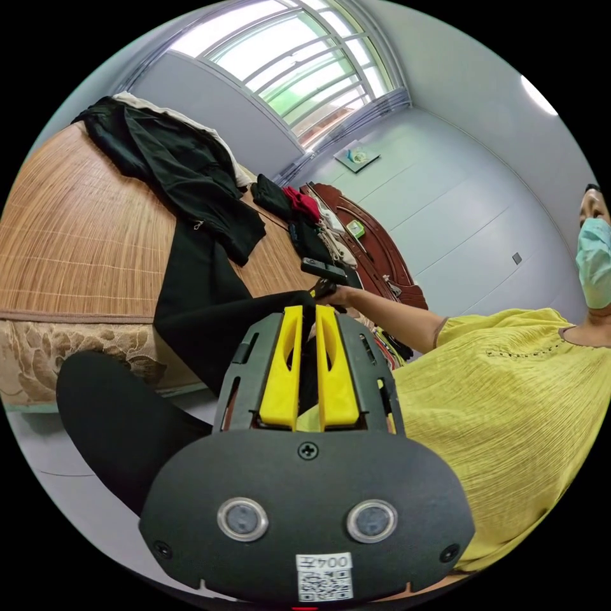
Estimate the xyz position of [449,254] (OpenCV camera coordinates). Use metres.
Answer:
(1.759, -0.710, 1.736)

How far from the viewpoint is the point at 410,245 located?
2006mm

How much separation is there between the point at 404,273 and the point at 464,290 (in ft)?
2.666

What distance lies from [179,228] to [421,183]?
2888mm

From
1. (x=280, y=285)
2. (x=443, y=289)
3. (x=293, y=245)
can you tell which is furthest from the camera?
(x=443, y=289)

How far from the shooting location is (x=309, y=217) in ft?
5.089

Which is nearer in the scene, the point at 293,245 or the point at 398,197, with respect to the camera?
the point at 293,245

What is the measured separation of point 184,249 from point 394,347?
161.1 cm

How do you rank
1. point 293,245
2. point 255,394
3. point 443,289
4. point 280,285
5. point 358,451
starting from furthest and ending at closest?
point 443,289
point 293,245
point 280,285
point 255,394
point 358,451

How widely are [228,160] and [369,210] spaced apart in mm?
2122

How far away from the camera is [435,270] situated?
1855 millimetres

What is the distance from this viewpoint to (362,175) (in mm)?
2314

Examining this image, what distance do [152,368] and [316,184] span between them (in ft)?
10.996

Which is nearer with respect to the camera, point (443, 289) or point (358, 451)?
point (358, 451)

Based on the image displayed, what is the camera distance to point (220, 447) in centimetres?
4.5

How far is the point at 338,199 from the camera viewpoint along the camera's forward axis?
96.11 inches

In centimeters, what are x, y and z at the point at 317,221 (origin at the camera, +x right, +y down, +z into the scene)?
(10.7, -88.3, 163.4)

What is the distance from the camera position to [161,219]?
0.399 meters

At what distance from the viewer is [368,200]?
2282 mm

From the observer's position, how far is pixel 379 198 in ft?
7.206

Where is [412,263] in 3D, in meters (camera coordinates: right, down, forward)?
(1.343, -0.618, 2.007)

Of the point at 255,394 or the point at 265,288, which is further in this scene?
the point at 265,288

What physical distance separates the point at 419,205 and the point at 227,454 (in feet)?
9.255
